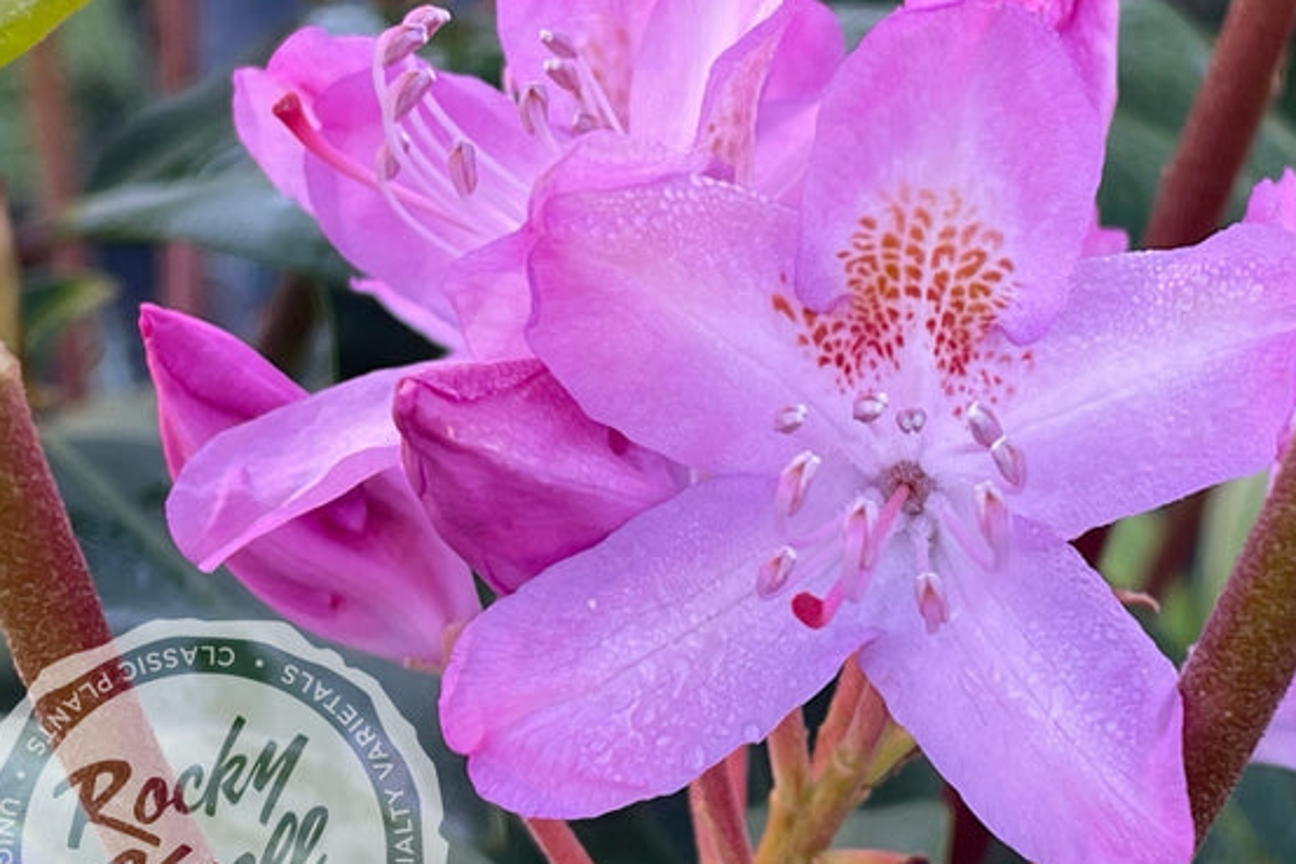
Depth to the pink petal at pixel (633, 661), please.
Answer:
approximately 17.8cm
Compute the depth of the pink rhododendron flower at pixel (894, 450) in camera coordinates.
Answer:
approximately 19.0cm
